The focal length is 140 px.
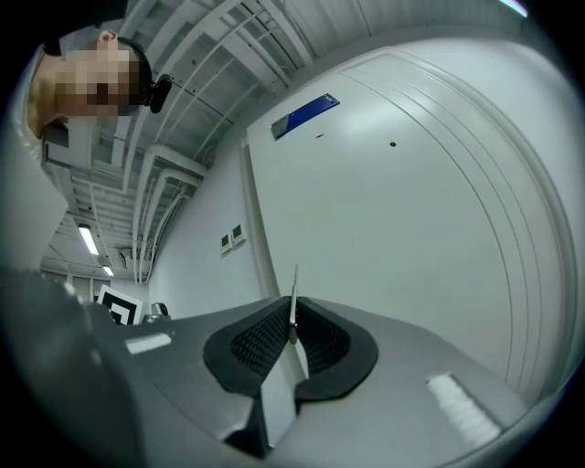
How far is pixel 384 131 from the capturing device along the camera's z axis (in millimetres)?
299

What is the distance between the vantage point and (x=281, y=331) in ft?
0.290

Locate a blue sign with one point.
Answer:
(304, 113)

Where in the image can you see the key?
[293,297]

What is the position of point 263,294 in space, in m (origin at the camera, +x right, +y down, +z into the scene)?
(-0.117, 0.234, 0.471)

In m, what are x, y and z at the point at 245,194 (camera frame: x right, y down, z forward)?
(-0.239, -0.175, 0.621)

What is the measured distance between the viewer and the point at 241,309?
7.7 cm

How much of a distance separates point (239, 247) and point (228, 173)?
19.21 inches

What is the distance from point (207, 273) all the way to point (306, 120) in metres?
0.913

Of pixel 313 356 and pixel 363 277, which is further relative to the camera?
pixel 363 277

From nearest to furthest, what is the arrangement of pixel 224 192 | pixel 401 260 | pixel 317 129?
pixel 401 260 < pixel 317 129 < pixel 224 192

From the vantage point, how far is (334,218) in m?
0.325

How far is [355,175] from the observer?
0.320 m

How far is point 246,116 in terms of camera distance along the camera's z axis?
0.838 m

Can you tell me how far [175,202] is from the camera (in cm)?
107.5

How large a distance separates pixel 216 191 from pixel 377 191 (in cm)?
89.2

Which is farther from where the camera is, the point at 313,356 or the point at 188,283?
the point at 188,283

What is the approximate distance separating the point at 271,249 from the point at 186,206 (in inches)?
51.62

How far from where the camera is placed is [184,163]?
2.645 feet
